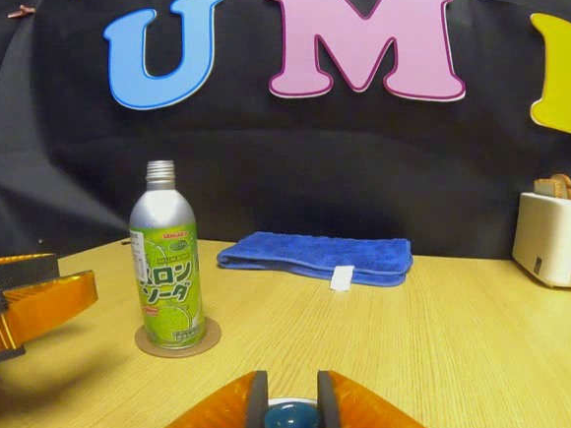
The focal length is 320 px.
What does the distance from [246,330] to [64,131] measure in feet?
2.678

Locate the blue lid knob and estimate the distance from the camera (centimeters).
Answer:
(289, 422), 9.4 centimeters

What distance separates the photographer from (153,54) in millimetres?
592

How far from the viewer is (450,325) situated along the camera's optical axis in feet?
1.087

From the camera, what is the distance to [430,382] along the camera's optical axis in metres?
0.221

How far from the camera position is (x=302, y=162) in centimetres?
65.6

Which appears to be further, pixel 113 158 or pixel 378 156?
pixel 113 158

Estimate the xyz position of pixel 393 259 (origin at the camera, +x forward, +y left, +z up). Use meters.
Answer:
(0.578, -0.209, -0.097)

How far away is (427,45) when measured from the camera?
0.493m

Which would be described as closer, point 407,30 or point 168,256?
point 168,256

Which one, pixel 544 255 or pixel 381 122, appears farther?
pixel 381 122

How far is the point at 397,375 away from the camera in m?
0.239

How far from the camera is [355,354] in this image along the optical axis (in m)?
0.283

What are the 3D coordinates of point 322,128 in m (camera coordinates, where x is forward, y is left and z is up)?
(0.619, -0.074, 0.199)

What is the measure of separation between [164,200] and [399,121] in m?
0.489

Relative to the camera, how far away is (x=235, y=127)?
0.655 meters

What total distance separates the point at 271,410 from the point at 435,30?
2.283ft

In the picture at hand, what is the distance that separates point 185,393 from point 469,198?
2.120ft
